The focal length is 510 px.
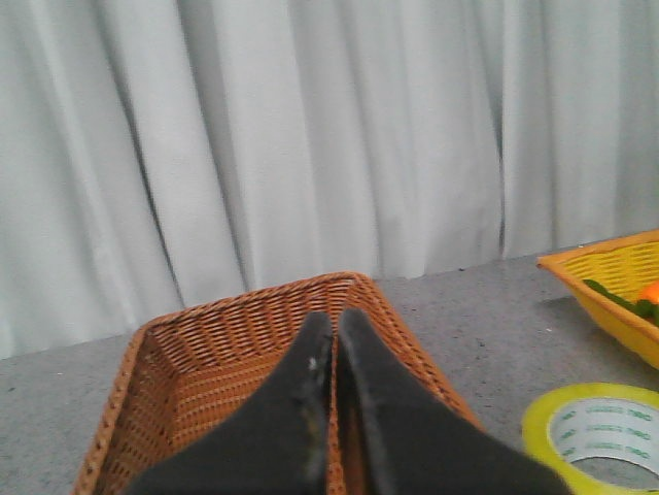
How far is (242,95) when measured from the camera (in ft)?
1.960

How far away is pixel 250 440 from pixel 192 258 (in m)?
0.608

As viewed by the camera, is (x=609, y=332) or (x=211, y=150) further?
(x=211, y=150)

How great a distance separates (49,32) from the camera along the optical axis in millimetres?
542

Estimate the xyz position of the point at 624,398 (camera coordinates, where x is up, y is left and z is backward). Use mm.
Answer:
(-116, -198, -345)

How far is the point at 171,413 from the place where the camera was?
18.06 inches

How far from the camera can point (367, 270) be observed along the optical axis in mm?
693

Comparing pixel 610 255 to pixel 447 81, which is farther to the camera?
pixel 447 81

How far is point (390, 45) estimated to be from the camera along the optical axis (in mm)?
624

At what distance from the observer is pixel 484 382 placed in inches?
17.92

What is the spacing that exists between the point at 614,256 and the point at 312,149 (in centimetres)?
35.3

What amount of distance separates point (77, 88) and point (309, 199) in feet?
0.942

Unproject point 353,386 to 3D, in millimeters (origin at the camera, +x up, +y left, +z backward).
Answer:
(-26, -4, -83)

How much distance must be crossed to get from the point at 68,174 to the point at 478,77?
50.9 centimetres

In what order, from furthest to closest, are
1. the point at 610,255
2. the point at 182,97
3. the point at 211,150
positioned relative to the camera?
the point at 211,150 → the point at 182,97 → the point at 610,255

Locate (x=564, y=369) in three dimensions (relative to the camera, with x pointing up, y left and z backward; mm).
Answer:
(-126, -208, -454)

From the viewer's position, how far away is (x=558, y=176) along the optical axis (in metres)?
0.705

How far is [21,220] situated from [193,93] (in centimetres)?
25.6

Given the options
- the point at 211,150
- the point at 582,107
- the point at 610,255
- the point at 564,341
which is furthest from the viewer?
the point at 582,107

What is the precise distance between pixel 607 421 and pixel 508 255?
368 mm

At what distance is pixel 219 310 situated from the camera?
1.761 feet

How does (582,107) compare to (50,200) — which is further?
(582,107)

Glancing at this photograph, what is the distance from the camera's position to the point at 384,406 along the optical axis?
72 millimetres
